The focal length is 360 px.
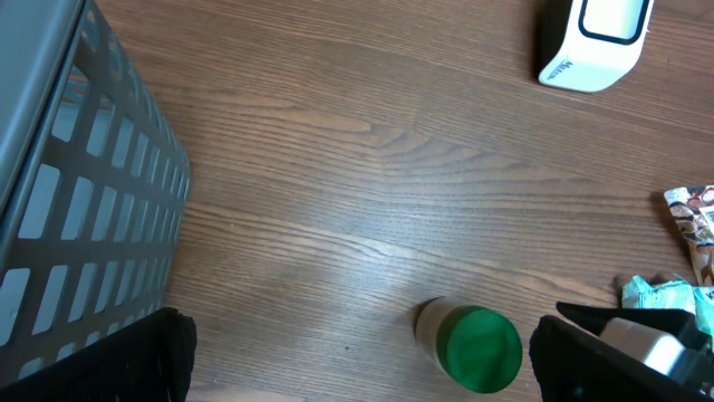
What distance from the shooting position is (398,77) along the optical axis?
406 mm

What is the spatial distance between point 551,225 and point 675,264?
0.163m

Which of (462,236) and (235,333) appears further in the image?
(462,236)

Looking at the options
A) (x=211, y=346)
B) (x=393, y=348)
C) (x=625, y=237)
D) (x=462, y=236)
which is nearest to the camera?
(x=211, y=346)

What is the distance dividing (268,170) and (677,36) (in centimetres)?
55.0

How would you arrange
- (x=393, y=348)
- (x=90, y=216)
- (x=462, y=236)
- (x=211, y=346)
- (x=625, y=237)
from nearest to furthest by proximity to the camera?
(x=90, y=216), (x=211, y=346), (x=393, y=348), (x=462, y=236), (x=625, y=237)

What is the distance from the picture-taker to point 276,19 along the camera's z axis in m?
0.396

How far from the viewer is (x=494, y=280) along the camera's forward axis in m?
0.389

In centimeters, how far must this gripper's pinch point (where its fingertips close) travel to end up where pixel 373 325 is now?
28.4

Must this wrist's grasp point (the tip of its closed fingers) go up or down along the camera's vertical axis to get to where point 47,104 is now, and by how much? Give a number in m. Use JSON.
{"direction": "up", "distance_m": 0.064}

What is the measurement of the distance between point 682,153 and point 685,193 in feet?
0.239

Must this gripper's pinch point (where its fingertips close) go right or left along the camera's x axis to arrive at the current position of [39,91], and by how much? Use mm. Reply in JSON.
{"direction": "left", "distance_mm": 96}

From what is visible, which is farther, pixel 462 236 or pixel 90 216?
pixel 462 236

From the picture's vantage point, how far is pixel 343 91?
0.395 m

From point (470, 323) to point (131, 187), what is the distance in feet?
0.843

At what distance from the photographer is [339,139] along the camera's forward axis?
38.7cm

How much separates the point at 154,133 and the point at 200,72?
0.188 metres

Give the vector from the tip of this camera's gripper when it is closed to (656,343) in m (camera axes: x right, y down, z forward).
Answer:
(0.120, 0.022, 0.047)

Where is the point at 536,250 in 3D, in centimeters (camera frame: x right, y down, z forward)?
(19.7, 5.4, 40.0)

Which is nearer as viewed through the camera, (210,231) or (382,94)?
(210,231)

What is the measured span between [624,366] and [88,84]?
18.5 cm

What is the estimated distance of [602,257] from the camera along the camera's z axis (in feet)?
1.346

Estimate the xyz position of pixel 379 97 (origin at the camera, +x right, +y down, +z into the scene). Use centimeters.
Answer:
(2.4, -11.5, 40.0)

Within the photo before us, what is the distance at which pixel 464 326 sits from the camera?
0.290 m

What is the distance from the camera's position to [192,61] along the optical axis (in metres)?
0.377

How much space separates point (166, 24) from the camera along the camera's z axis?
0.379m

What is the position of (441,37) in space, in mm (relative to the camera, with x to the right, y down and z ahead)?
(96, -192, 421)
